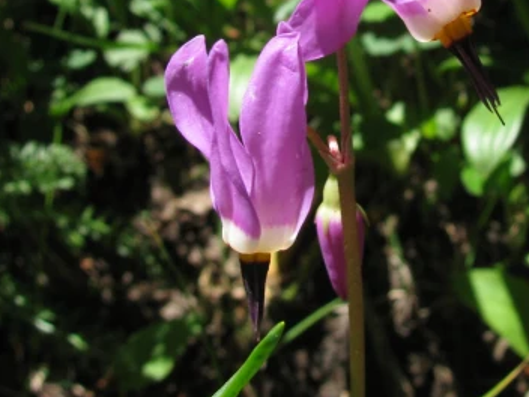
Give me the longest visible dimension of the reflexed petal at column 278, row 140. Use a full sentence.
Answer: Based on the photo, the length of the reflexed petal at column 278, row 140 is estimated at 1.9 cm.
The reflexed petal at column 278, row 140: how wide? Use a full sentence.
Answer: From the image, the width of the reflexed petal at column 278, row 140 is estimated at 0.6 cm.
